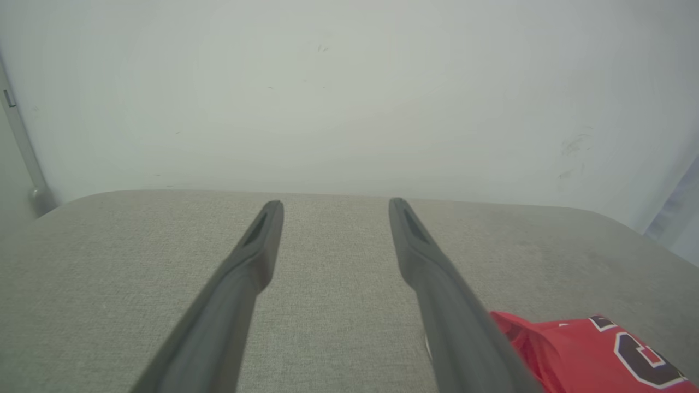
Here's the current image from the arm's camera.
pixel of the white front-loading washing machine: White front-loading washing machine not visible.
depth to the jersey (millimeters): 211
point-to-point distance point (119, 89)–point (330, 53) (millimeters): 456
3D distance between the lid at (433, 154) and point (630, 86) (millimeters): Lid not visible.
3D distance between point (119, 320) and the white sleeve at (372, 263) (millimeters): No white sleeve visible.
